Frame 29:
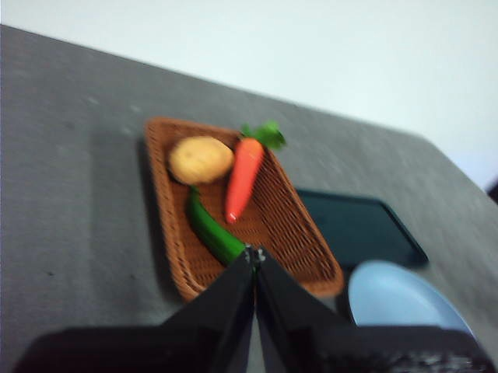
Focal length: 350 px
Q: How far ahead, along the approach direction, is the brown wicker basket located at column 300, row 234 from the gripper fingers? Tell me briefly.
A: That'd be 11 in.
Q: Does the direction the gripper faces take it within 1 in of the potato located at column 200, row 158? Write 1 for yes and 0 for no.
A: 0
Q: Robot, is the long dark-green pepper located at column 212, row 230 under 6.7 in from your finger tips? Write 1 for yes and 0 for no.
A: 0
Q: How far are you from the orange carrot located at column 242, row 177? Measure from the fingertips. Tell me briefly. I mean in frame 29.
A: 14 in from the fingertips.
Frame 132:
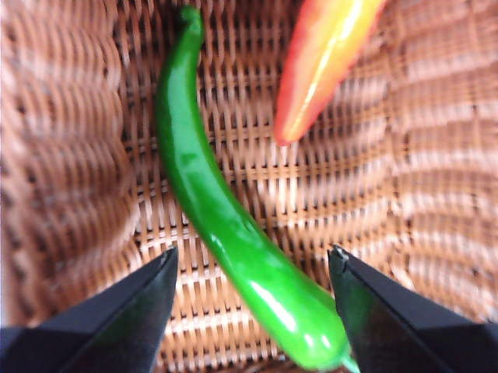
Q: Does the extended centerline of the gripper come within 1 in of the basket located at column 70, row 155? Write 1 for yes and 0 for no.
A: 0
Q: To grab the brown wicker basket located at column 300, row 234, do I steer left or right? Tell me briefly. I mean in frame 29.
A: I'd say right.
